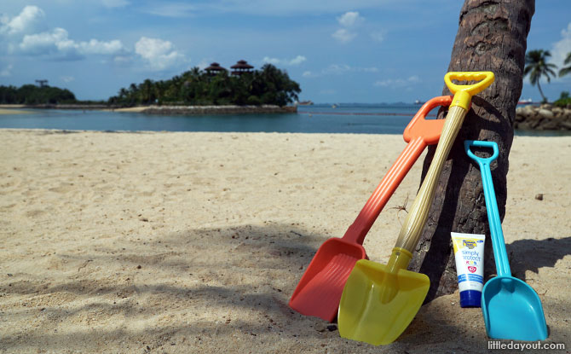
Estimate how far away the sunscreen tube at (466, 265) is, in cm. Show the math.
Edge pixels: (468, 233), (468, 307)
Real size ≈ 35.9 cm
Size in the image = 307 - 233 = 74 px
Focal length ≈ 390 px
Distance from the camera = focal length * real size / size in the image = 390 * 35.9 / 74 = 189.2 cm
